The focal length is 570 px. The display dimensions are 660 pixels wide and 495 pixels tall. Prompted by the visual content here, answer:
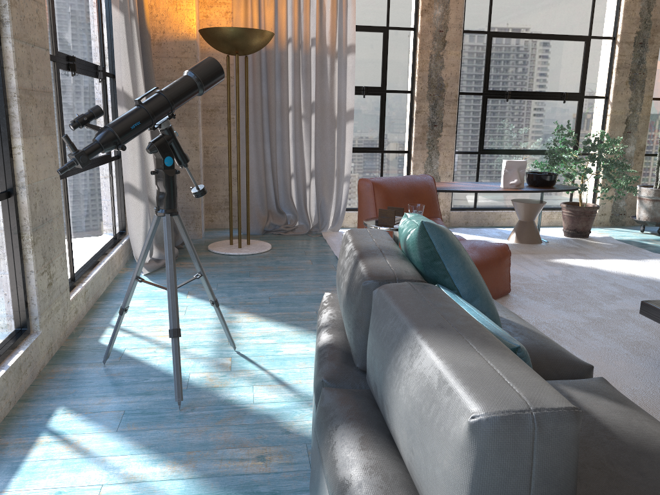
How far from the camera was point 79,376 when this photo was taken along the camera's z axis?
2.57m

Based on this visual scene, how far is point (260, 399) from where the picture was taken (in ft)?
7.87

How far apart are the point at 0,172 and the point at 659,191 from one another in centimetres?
601

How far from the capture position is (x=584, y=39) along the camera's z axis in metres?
6.17

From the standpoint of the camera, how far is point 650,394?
8.11 ft

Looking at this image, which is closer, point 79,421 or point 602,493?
point 602,493

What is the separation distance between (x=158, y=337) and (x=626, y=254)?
4196 mm

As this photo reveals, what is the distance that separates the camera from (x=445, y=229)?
1951 mm

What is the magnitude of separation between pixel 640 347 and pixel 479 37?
4070 mm

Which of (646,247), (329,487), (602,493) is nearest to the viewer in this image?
(602,493)

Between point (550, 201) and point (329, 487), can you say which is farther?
point (550, 201)

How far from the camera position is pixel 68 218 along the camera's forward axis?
3.26 meters

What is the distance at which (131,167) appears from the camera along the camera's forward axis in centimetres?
402

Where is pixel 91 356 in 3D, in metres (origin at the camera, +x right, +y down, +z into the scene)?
(-1.16, 0.53, 2.78)

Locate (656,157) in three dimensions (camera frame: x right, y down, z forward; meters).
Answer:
(3.78, -1.04, 6.61)

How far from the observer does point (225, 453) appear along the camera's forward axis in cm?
201

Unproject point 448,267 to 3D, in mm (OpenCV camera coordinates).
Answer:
(401, 68, 1928)

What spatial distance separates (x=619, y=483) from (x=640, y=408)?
0.46 meters

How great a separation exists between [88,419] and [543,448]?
5.99ft

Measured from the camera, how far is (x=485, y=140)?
20.6 feet

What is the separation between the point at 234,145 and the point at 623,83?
14.0 feet

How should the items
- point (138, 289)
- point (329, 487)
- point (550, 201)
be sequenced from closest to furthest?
point (329, 487) → point (138, 289) → point (550, 201)

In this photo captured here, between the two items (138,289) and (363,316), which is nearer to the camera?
(363,316)
